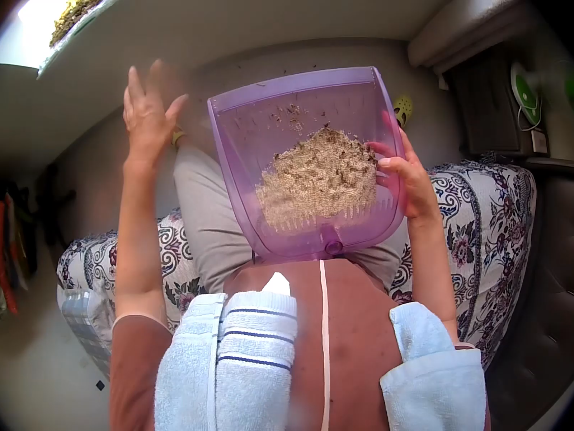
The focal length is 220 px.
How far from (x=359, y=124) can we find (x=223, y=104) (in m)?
0.204

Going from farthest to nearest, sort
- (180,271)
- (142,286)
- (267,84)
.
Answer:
(180,271) > (267,84) > (142,286)

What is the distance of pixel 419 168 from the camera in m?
0.250

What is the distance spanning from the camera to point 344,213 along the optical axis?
0.342 m

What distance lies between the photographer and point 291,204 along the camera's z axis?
0.347m

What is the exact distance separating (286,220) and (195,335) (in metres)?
0.215

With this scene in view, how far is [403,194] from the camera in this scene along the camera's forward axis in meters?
0.272

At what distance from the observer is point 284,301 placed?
179mm

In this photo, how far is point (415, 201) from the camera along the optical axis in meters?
0.257

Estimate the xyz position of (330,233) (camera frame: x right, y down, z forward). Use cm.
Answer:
(6.8, 2.8, 33.9)

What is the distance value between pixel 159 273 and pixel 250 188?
0.192 meters

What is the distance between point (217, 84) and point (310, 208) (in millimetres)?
812

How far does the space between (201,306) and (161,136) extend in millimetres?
206

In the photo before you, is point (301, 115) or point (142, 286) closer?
point (142, 286)

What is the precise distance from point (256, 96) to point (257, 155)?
91 millimetres

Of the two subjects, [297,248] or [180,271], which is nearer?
[297,248]

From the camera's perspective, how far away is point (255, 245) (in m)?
0.303

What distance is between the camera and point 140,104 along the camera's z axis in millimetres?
211

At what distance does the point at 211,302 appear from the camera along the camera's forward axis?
0.209 metres

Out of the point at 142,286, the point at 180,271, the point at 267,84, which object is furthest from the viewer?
the point at 180,271

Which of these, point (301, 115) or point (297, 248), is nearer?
point (301, 115)

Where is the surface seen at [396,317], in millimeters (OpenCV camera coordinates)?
(109, 98, 182)

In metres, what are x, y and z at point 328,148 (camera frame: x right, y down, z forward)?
(0.063, -0.102, 0.321)
